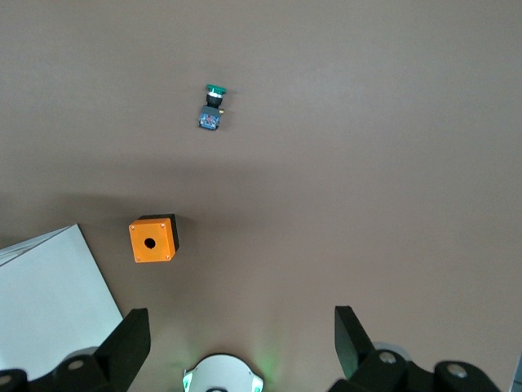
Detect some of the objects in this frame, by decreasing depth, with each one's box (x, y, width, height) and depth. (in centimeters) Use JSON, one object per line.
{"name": "orange box", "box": [129, 214, 50, 49], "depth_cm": 60.5}
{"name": "white folded paper", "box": [0, 225, 122, 155], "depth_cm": 54.2}

